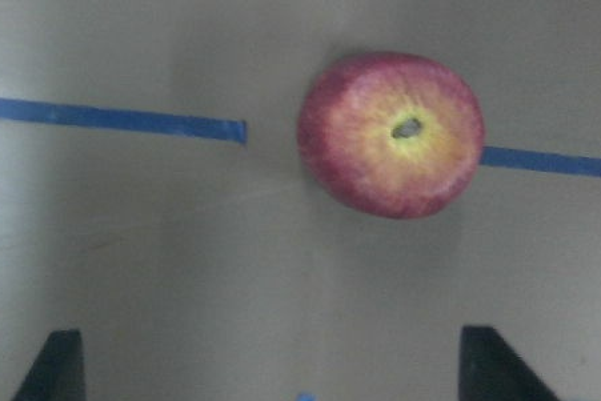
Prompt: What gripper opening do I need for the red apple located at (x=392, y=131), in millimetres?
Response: 75 millimetres

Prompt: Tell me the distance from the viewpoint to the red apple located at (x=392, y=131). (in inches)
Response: 10 inches

